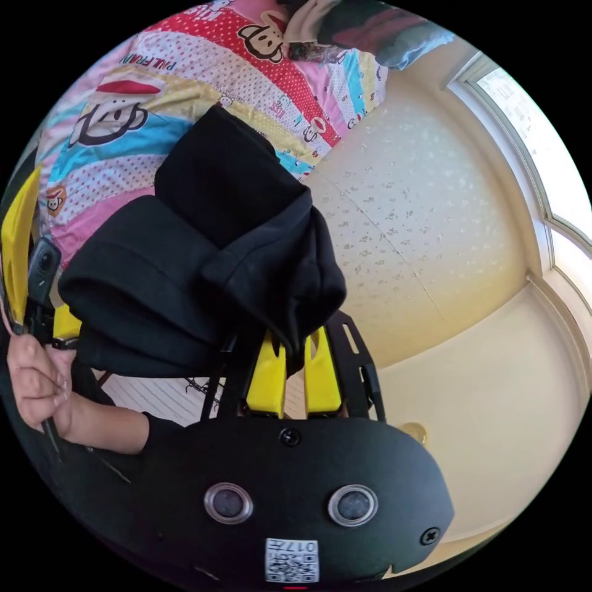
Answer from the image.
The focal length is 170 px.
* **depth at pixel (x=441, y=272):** 137cm
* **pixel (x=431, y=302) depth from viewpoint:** 157cm
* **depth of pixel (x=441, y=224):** 114cm
